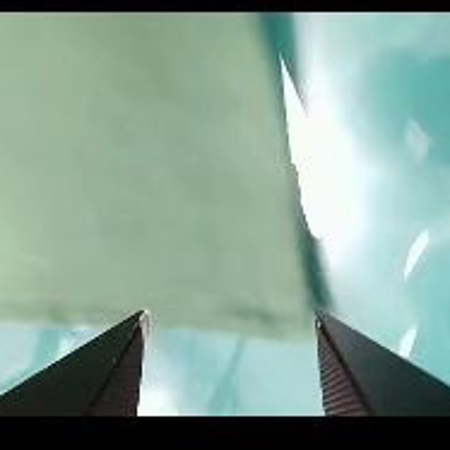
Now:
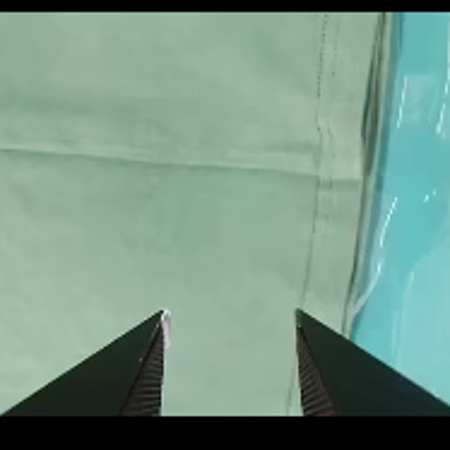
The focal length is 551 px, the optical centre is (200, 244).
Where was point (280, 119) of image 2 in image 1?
out of view
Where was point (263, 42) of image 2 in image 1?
out of view
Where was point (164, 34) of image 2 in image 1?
out of view
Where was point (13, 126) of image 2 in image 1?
out of view
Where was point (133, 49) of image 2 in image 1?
out of view
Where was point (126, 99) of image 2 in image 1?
out of view
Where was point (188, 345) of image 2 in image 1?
[113, 192]
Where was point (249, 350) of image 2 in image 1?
[175, 169]
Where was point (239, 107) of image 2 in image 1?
out of view
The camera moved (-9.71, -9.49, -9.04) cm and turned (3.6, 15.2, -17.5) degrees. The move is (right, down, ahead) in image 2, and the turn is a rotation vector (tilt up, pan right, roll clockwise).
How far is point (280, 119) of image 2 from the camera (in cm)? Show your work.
Match in image 1: out of view, so can't triangulate
Depth by eye ~ 28.5 cm
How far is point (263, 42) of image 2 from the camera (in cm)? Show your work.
Match in image 1: out of view, so can't triangulate
Depth by eye ~ 27.5 cm
